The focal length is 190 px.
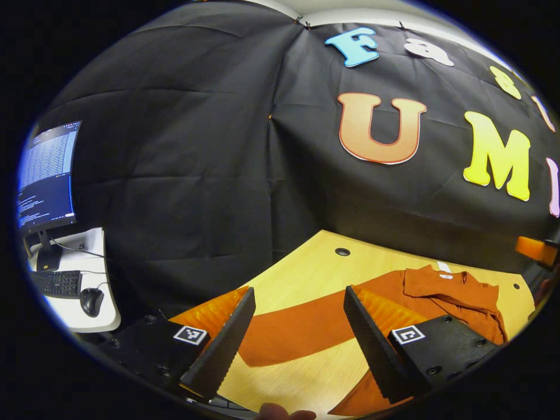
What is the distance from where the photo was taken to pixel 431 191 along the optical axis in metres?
0.46

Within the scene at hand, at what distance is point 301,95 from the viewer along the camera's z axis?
2.095ft

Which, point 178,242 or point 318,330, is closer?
point 318,330

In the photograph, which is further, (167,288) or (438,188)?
(167,288)

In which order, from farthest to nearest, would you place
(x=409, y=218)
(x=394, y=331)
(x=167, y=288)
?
(x=167, y=288) > (x=409, y=218) > (x=394, y=331)

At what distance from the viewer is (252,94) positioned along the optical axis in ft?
2.15

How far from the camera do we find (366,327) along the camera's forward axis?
79 millimetres

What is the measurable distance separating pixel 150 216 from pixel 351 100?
2.969 feet

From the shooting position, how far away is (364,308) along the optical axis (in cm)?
9.7

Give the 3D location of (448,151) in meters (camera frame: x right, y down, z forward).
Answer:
(0.533, -0.227, 0.390)

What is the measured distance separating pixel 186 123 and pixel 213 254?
23.87 inches

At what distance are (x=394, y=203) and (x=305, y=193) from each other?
13.96 inches

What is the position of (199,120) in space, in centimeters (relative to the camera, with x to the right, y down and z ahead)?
(-32.6, -39.6, 60.9)

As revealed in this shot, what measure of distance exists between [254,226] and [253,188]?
0.18 meters

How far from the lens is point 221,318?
0.09 m

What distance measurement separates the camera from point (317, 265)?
1.641 ft

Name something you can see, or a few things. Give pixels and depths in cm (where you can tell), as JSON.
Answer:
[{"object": "monitor", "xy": [45, 175]}, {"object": "light wooden table", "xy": [310, 274], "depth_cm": 45.5}]

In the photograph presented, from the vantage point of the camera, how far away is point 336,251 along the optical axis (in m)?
0.59
